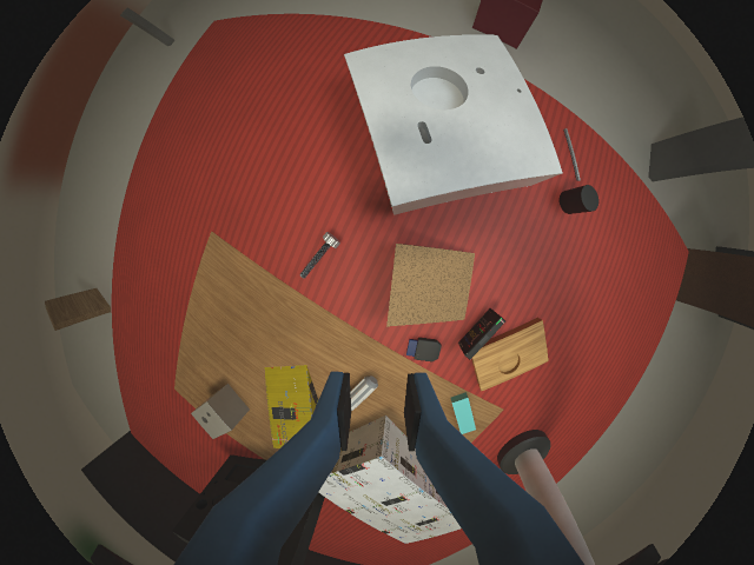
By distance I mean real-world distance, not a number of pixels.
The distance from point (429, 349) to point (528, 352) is 12.4 cm.
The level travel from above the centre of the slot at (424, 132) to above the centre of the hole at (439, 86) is 5.3 cm.
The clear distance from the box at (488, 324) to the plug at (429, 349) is 2.0 cm.
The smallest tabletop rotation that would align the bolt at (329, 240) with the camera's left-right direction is 48 deg.
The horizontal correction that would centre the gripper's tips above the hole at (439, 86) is 20.2 cm.
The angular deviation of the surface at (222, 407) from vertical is 1 deg.
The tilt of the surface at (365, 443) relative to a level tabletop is 90 deg.
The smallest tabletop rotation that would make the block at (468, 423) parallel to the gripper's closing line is 69 deg.
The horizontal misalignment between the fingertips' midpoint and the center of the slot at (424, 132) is 15.0 cm.
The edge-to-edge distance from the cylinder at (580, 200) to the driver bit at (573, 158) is 1.9 cm.
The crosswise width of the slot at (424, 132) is 0.8 cm.
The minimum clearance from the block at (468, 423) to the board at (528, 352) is 1.7 cm.
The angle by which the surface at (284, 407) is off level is 28 deg.
